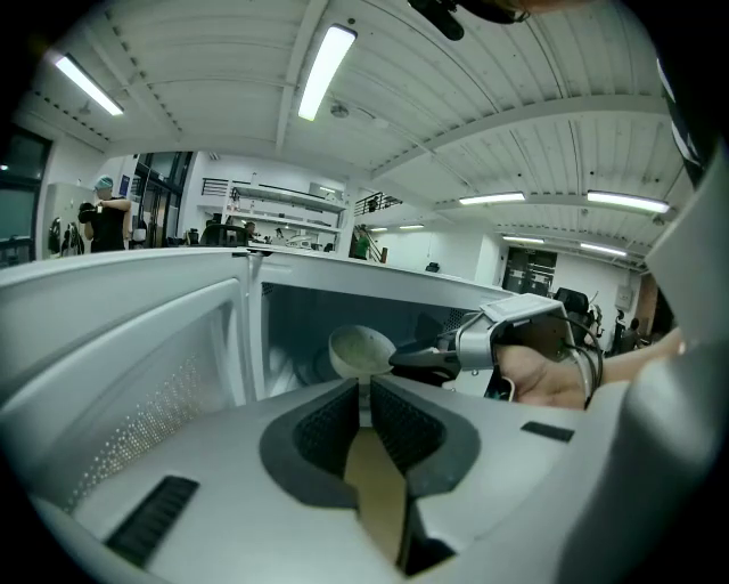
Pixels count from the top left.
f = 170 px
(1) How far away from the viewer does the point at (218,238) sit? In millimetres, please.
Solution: 811 millimetres
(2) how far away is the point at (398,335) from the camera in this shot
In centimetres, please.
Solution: 43.6 centimetres
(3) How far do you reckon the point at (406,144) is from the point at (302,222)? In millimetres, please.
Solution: 2061 millimetres
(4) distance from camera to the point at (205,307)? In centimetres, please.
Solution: 8.9 centimetres
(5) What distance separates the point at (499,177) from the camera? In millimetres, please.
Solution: 2243 millimetres
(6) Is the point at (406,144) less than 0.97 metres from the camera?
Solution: no
